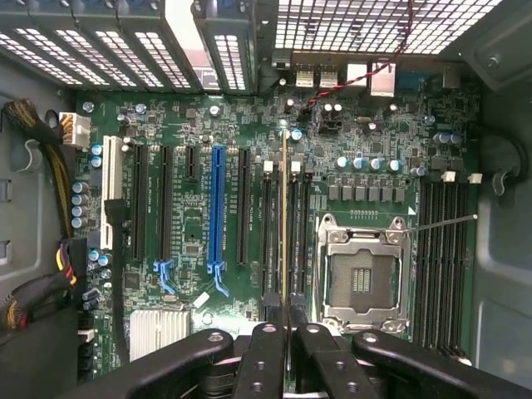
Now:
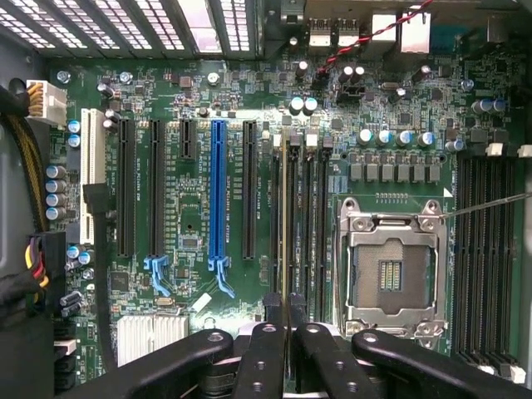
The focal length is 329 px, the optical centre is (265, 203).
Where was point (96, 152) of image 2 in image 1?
[115, 172]
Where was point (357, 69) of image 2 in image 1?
[336, 106]
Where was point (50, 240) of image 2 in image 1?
[75, 245]
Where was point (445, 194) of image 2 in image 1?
[410, 212]
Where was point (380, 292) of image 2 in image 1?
[352, 294]
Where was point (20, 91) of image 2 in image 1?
[53, 121]
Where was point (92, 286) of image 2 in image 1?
[109, 284]
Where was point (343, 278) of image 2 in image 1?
[321, 281]
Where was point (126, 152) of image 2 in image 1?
[140, 172]
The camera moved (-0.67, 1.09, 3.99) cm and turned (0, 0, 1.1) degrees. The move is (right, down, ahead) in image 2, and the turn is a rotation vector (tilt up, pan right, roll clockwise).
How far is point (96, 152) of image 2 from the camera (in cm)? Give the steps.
In image 1: (115, 172)
Lens distortion: small
With the camera's turn undone = (115, 172) rotated by (0, 0, -1.1) degrees = (114, 175)
Disparity in y = 175 - 152 = 23 px
Pixels from centre = 175 - 203 = -28 px
Depth = (focal length * move down - pixels from centre * move ahead) / disparity = (329 * 1.09 - (-28) * 3.99) / 23 = (358.61 - (-111.72)) / 23 = 470.33 / 23 = 20.4 cm
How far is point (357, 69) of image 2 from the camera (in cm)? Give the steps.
In image 1: (336, 106)
Lens distortion: small
With the camera's turn undone = (336, 106) rotated by (0, 0, -1.1) degrees = (334, 105)
Disparity in y = 105 - 69 = 36 px
Pixels from centre = 105 - 203 = -98 px
Depth = (focal length * move down - pixels from centre * move ahead) / disparity = (329 * 1.09 - (-98) * 3.99) / 36 = (358.61 - (-391.02)) / 36 = 749.63 / 36 = 20.8 cm
